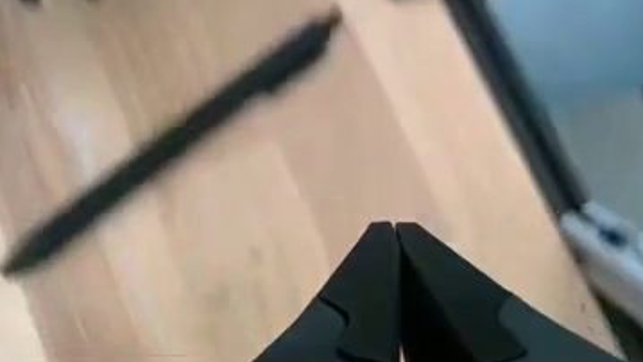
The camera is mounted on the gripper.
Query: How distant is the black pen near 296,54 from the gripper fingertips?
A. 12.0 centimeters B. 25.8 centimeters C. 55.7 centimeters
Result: A
